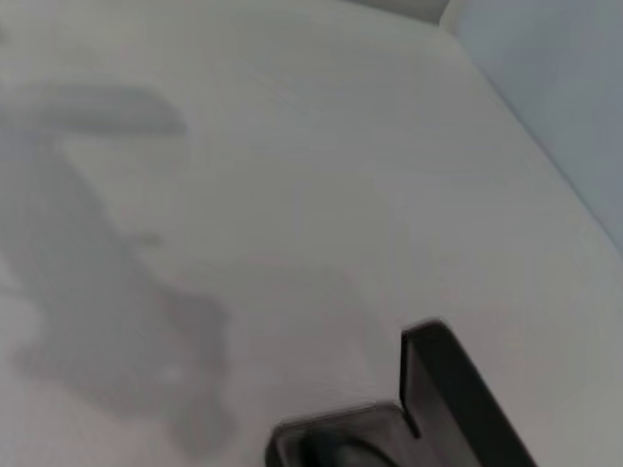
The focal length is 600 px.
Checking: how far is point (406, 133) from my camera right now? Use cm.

49.8

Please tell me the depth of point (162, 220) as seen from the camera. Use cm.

33.2

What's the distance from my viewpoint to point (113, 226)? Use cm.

31.6

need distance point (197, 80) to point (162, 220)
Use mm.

150

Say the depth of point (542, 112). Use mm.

571

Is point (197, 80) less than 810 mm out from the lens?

Yes.

